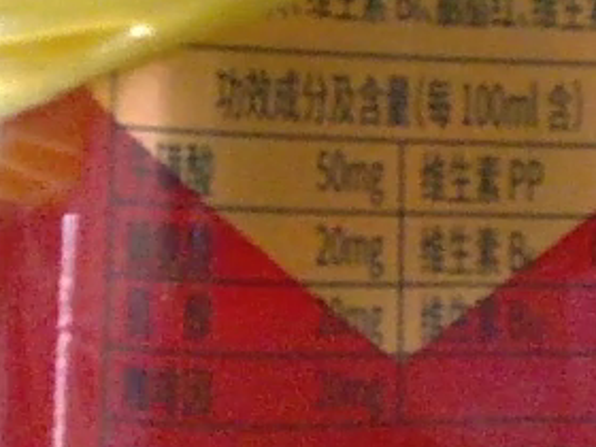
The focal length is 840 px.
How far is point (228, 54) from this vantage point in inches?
2.13

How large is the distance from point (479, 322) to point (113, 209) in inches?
0.98

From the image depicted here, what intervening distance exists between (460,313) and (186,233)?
0.019 m

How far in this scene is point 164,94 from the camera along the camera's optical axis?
5.4cm

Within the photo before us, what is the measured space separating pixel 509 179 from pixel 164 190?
0.074ft

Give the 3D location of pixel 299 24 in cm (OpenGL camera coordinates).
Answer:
(0.0, 1.3, -5.4)

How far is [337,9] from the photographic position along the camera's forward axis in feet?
0.178

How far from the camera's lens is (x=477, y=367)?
55 mm

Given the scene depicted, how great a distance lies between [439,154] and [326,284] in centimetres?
1.1

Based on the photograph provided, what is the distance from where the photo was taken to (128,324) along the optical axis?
0.055 metres

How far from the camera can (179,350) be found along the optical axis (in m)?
0.055

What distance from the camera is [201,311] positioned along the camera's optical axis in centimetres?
5.5

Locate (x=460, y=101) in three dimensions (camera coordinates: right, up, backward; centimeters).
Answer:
(1.1, 0.8, -5.4)

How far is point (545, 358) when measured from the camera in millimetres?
55

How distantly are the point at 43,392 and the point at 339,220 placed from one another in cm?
2.2

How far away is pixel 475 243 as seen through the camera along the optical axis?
55 mm

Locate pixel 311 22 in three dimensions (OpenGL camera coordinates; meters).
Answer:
(0.001, 0.013, -0.054)
